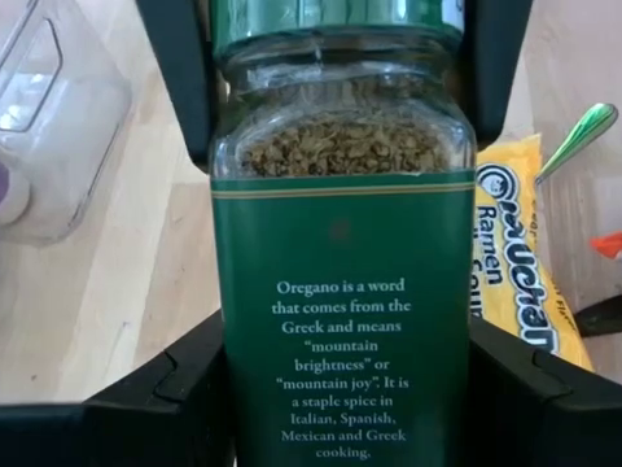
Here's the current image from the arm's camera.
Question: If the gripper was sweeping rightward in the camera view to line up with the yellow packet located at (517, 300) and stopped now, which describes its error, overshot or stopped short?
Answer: stopped short

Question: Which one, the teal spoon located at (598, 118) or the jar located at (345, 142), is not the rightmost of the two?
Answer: the jar

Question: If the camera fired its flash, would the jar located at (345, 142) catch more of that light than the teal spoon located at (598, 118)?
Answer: yes

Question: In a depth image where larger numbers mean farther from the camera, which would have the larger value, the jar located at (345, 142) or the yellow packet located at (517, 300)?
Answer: the yellow packet

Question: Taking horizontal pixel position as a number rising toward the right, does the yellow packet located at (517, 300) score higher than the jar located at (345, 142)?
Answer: yes

